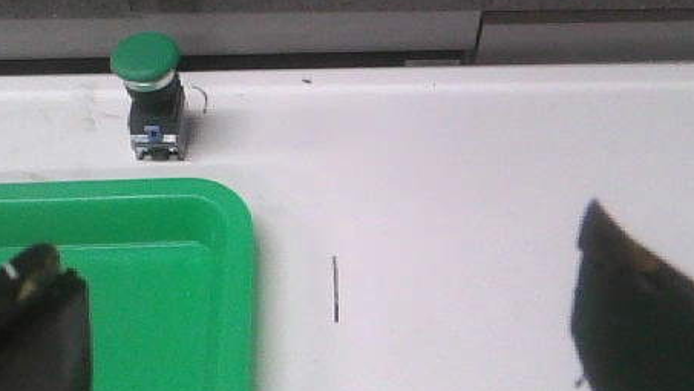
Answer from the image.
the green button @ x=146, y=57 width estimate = 4 cm
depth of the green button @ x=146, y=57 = 42 cm
